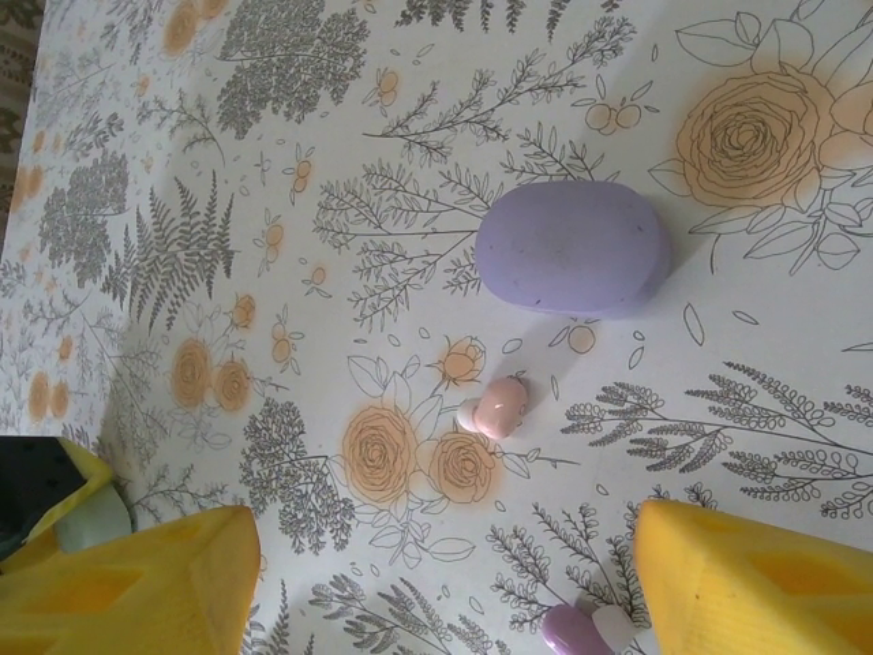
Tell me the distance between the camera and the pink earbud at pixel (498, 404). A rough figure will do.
18 cm
